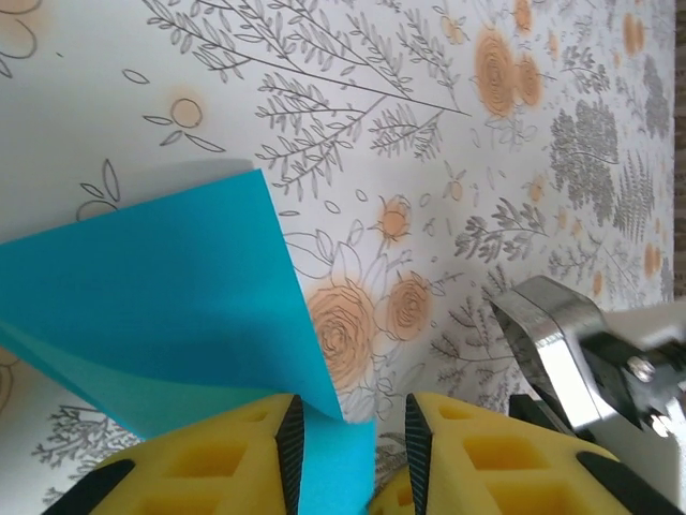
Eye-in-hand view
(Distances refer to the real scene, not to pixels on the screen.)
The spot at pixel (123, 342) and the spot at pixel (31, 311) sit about 2 cm from each other.
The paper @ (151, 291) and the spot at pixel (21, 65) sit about 6 cm from each other.
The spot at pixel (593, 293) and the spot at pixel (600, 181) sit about 10 cm from each other.
